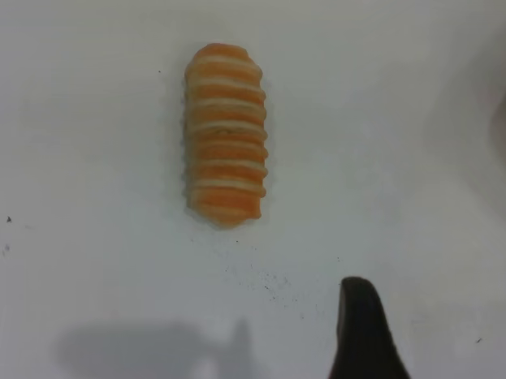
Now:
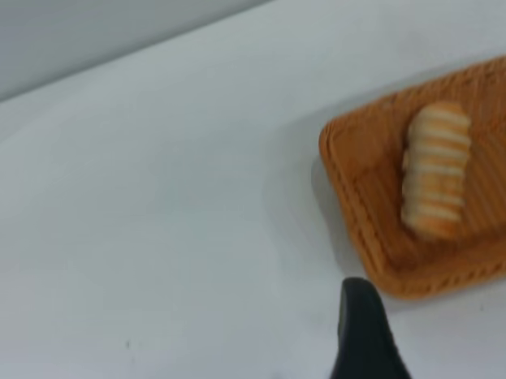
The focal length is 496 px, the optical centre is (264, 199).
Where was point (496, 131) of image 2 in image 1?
out of view
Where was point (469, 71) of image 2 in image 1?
out of view
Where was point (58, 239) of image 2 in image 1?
out of view
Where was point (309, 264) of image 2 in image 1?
[299, 205]
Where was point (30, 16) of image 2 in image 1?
out of view
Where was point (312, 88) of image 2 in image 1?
out of view
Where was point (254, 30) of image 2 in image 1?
out of view
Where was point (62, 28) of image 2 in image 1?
out of view
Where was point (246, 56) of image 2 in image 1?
out of view
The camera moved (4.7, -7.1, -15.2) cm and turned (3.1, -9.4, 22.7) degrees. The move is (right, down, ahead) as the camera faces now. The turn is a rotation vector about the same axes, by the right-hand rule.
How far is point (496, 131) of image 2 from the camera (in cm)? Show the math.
Match in image 1: out of view, so can't triangulate
Estimated depth ≈ 56.9 cm
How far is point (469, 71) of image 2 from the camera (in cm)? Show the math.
Match in image 1: out of view, so can't triangulate
Estimated depth ≈ 52.3 cm
